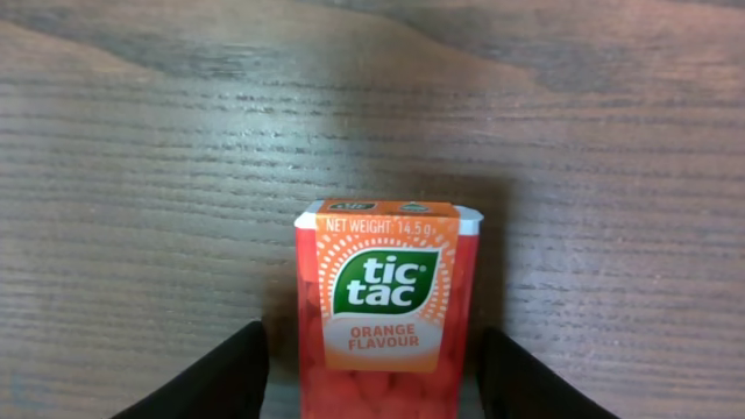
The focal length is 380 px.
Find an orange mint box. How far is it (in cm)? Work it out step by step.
Pixel: (387, 250)
Edges: (299, 309), (468, 309)
Size in pixels = 468 - 299 = 169 px
Actual size ~ 3.5 cm
Depth = focal length * actual size / size in pixels = 380 * 3.5 / 169 = 7.9 cm
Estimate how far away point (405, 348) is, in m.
0.080
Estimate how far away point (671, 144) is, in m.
0.086
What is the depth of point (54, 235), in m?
0.096
